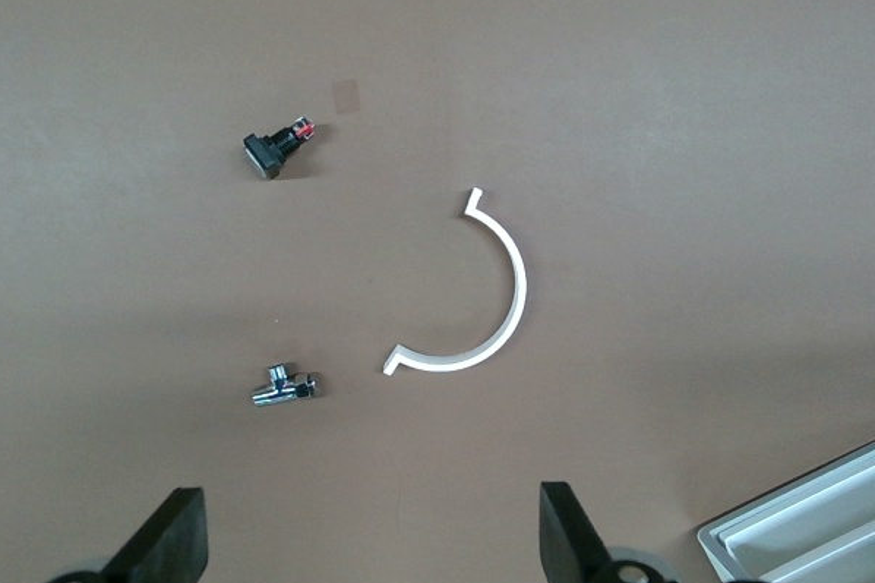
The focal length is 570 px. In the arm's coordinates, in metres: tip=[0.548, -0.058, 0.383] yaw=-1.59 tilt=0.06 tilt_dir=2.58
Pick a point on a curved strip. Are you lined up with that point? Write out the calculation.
Curved strip: pixel (401, 356)
Going straight down, the gripper lands at: (412, 292)
Error right in the picture ~ -0.011 m
Error up in the picture ~ -0.056 m
Picture right, in the arm's axes = (cos(yaw), sin(yaw)) = (cos(-1.59), sin(-1.59)) = (-0.019, -1.000)
Picture up, in the arm's axes = (-sin(yaw), cos(yaw)) = (1.000, -0.019)
Move = error right * picture right + error up * picture up = -0.011 * (-0.019, -1.000) + (-0.056) * (1.000, -0.019) = (-0.056, 0.012) m
New position = tip + move = (0.548, -0.058) + (-0.056, 0.012) = (0.492, -0.046) m
Distance to move = sqrt((-0.056)**2 + 0.012**2) = 0.057 m
Lined up (within 0.02 m)? 0.057 >= 0.02, so no
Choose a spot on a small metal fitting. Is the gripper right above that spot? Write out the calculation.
Small metal fitting: pixel (284, 387)
Going straight down, the gripper lands at: (412, 292)
Error right in the picture ~ -0.125 m
Error up in the picture ~ -0.087 m
Picture right, in the arm's axes = (cos(yaw), sin(yaw)) = (cos(-1.59), sin(-1.59)) = (-0.019, -1.000)
Picture up, in the arm's axes = (-sin(yaw), cos(yaw)) = (1.000, -0.019)
Move = error right * picture right + error up * picture up = -0.125 * (-0.019, -1.000) + (-0.087) * (1.000, -0.019) = (-0.085, 0.127) m
New position = tip + move = (0.548, -0.058) + (-0.085, 0.127) = (0.463, 0.069) m
Distance to move = sqrt((-0.085)**2 + 0.127**2) = 0.153 m
Lined up (within 0.02 m)? 0.153 >= 0.02, so no
